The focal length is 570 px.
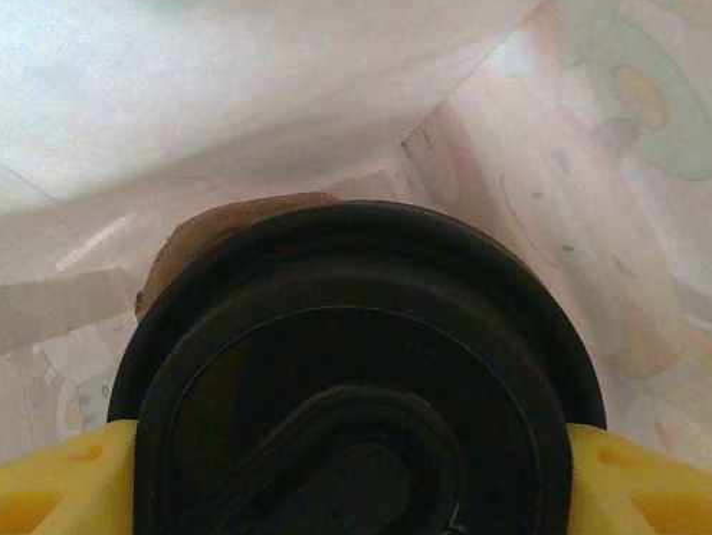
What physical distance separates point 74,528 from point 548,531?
0.065 meters

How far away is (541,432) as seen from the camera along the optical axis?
0.283 feet

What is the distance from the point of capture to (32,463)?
78 mm

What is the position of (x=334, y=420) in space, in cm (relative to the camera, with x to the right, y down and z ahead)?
(-0.3, 2.3, 8.6)

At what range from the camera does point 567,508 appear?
0.280ft

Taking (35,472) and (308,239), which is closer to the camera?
(35,472)

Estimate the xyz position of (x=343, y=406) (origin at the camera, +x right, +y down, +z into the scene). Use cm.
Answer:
(-0.2, 2.1, 8.6)

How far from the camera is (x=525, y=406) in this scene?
0.086m

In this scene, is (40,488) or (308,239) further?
(308,239)

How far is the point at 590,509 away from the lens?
77 mm

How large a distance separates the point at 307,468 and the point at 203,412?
0.060 ft

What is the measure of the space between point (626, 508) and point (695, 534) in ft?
0.036

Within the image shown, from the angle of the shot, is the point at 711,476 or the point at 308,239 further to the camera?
the point at 308,239

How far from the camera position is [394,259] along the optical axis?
0.310 feet

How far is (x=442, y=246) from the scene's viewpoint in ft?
0.322

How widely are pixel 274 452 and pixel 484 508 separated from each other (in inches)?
1.31

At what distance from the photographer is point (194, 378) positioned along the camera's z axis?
8.8 centimetres

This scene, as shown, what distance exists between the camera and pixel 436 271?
0.096 metres

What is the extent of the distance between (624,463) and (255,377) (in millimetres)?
55

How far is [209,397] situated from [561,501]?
5.5 centimetres

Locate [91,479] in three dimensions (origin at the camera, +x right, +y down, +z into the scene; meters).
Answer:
(-0.035, 0.028, 0.075)
